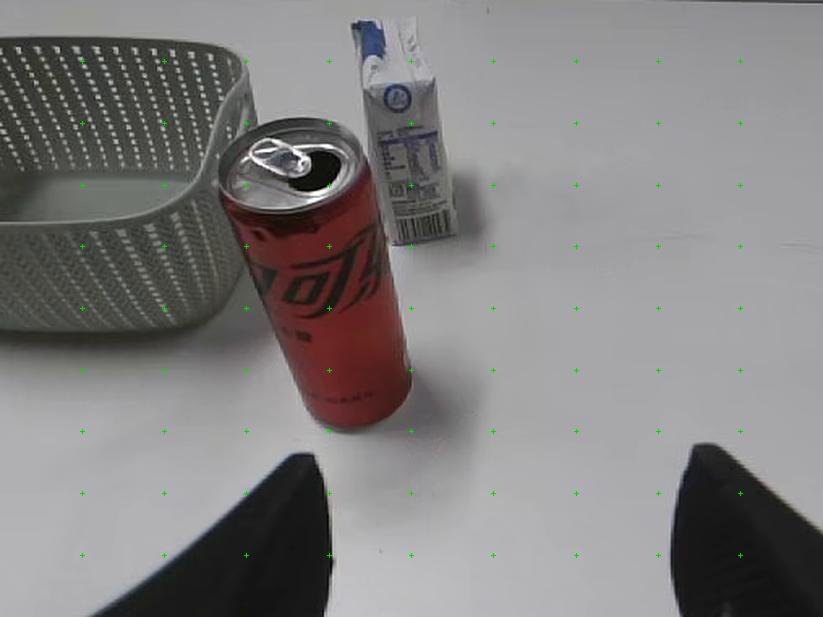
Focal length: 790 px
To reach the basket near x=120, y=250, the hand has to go left.
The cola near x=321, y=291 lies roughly 8.1 inches from the fingertips.
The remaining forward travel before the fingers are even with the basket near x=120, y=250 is 9.8 inches.
